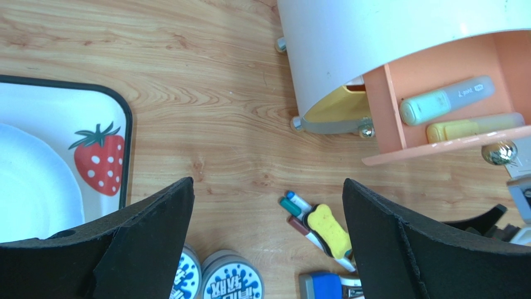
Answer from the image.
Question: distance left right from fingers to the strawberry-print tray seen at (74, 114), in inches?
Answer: left 9.0in

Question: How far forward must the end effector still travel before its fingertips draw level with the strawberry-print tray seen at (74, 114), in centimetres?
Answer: approximately 15.0cm

